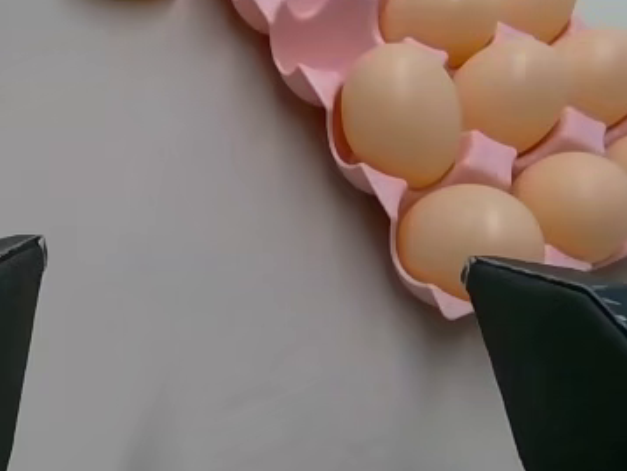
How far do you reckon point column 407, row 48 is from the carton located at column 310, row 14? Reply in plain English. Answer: roughly 51 millimeters
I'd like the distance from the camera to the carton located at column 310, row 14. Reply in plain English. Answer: Maybe 271 millimeters.
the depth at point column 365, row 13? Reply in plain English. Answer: About 271 millimeters from the camera.
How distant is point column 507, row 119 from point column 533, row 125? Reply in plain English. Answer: About 9 millimeters, straight-line.
